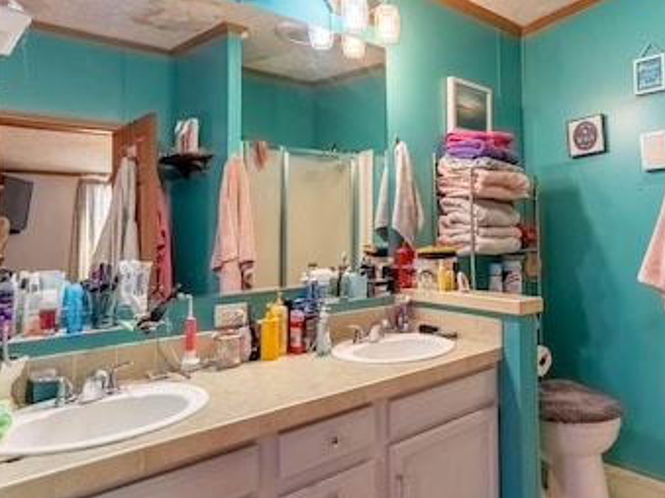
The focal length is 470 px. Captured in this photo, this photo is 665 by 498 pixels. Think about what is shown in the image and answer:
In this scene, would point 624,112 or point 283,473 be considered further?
point 624,112

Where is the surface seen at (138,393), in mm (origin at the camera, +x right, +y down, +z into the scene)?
(-510, 384, 1415)

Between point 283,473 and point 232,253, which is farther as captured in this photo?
point 232,253

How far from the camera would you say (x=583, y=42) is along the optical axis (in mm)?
2388

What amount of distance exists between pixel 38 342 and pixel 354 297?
3.54 ft

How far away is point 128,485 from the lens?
106cm

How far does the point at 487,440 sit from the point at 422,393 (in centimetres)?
42

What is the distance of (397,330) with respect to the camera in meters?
2.05

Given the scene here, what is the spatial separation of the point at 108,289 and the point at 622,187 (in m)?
2.34

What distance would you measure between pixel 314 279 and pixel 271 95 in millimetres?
758

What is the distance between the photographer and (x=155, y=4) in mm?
1605

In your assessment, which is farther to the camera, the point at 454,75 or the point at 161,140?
the point at 454,75

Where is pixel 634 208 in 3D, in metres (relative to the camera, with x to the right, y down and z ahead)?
(1.56, -0.21, 2.21)

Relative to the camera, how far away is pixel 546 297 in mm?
2693

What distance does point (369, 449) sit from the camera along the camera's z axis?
142 cm

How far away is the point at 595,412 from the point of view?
1958 millimetres

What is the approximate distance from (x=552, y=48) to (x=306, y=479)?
2.59 metres

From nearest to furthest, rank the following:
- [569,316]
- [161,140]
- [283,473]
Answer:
[283,473], [161,140], [569,316]

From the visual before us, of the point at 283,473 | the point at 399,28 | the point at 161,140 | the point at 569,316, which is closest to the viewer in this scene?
the point at 283,473

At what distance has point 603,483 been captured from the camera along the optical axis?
2053 mm

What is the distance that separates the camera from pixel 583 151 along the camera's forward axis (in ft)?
7.93

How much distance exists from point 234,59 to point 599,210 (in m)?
1.98

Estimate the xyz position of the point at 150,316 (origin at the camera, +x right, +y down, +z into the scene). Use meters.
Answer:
(-0.55, 0.20, 1.59)
